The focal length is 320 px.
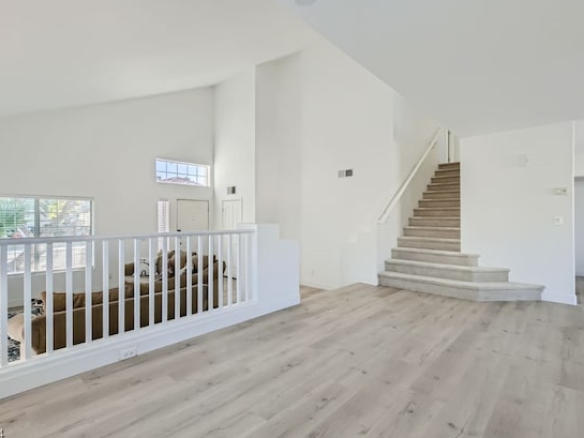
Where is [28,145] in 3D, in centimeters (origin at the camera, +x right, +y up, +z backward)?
(-492, 138, -588)

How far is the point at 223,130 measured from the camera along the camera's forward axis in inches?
346

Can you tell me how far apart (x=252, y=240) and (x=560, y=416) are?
9.26 feet

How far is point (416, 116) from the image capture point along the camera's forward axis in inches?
273

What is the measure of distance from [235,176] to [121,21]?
217 inches

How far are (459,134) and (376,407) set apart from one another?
4580 mm

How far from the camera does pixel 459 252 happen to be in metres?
5.49

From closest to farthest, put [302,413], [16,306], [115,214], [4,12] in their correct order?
[302,413]
[4,12]
[16,306]
[115,214]

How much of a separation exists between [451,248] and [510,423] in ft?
13.6

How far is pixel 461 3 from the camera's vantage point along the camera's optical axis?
1921 millimetres

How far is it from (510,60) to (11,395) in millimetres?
4345

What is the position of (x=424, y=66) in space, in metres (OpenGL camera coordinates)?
(1.14, 1.31, -2.79)

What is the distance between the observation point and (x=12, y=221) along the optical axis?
5.80m

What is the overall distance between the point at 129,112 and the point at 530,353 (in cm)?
817

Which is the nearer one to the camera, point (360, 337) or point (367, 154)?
point (360, 337)

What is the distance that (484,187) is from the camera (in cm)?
517

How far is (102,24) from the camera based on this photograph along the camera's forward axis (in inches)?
115

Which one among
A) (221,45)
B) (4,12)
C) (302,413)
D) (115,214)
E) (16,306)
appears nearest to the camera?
(302,413)

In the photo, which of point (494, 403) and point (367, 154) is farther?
point (367, 154)

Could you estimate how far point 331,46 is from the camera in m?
7.19

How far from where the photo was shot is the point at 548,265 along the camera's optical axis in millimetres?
4626

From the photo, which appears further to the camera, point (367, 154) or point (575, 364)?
point (367, 154)

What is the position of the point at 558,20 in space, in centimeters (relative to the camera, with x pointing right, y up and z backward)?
(173, 129, -212)
